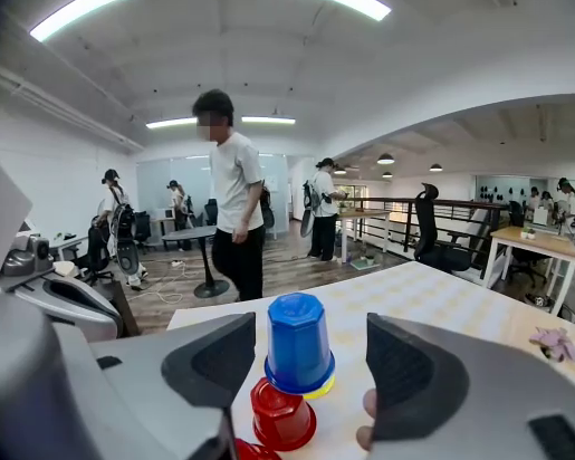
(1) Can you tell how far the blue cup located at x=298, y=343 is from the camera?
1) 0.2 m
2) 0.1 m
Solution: 2
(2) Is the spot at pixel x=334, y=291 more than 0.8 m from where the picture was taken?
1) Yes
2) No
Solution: 2
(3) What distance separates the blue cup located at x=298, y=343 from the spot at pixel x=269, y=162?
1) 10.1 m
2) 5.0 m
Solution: 2
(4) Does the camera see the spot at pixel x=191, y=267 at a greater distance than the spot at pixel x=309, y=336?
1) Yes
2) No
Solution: 1
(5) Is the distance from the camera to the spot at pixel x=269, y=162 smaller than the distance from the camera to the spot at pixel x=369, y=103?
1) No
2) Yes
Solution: 1
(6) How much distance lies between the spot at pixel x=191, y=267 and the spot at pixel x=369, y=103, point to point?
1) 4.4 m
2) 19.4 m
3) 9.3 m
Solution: 1
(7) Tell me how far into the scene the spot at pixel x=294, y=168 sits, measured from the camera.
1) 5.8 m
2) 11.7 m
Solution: 1
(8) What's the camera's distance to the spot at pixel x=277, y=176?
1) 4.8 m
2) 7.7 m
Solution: 1
